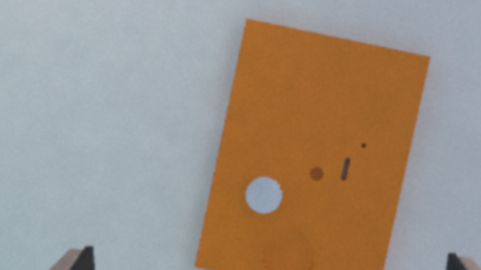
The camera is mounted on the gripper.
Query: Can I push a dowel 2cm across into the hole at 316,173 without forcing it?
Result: No.
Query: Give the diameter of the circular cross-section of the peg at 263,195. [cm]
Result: Approx. 3cm.
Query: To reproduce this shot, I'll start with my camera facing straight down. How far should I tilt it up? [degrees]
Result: Approx. 7°.
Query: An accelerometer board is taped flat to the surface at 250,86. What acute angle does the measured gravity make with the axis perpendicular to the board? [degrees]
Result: Approx. 0°.
